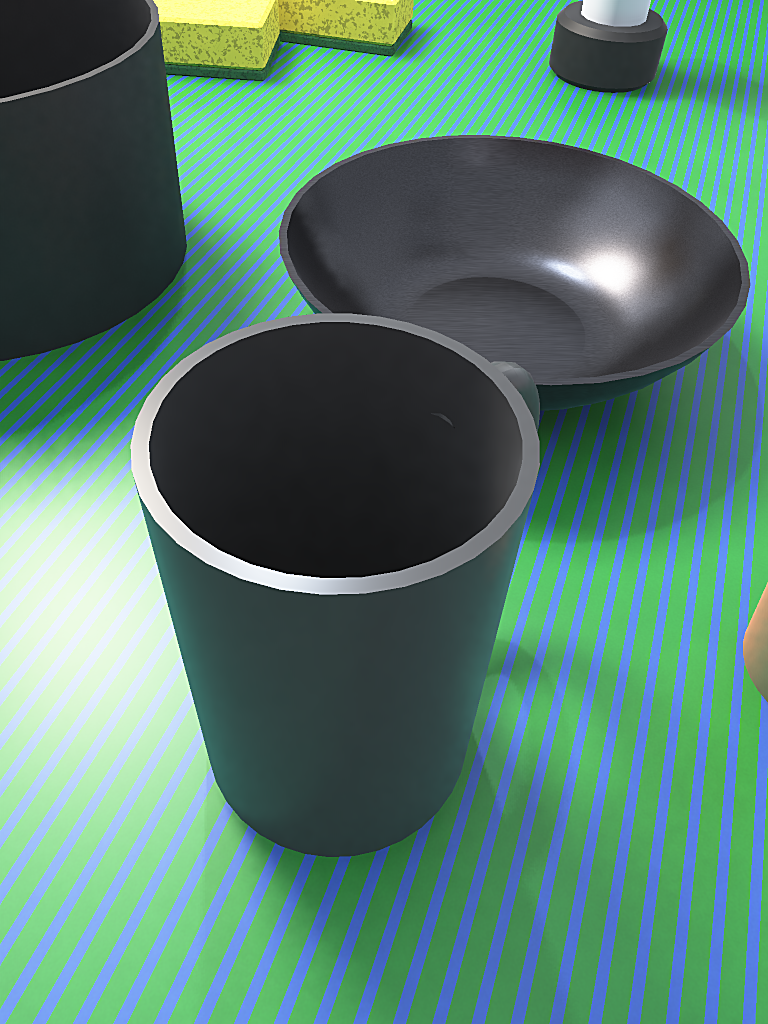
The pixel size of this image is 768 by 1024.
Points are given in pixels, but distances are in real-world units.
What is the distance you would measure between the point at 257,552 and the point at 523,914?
108 mm

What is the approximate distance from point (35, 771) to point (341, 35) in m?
0.52

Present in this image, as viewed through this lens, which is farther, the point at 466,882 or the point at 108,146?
the point at 108,146

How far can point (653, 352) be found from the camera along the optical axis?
316 millimetres

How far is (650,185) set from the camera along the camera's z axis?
0.35 meters

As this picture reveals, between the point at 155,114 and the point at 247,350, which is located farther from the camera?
the point at 155,114

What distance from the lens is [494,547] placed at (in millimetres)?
129

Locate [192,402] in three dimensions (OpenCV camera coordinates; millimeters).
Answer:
(-37, -21, 158)

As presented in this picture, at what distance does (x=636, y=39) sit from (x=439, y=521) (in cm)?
44.7

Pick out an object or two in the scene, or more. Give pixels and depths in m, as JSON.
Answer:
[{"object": "sponge", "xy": [219, 37], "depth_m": 0.498}, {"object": "bowl", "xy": [522, 258], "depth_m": 0.375}]

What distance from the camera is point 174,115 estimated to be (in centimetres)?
47.8

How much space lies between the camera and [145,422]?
0.14 m

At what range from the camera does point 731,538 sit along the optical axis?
0.28m

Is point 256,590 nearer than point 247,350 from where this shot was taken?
Yes

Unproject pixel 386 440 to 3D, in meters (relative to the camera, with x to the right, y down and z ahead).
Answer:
(0.001, -0.016, 0.187)

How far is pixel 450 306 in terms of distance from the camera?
1.156ft

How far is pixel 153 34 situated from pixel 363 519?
21.7 cm

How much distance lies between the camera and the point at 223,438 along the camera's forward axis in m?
0.17
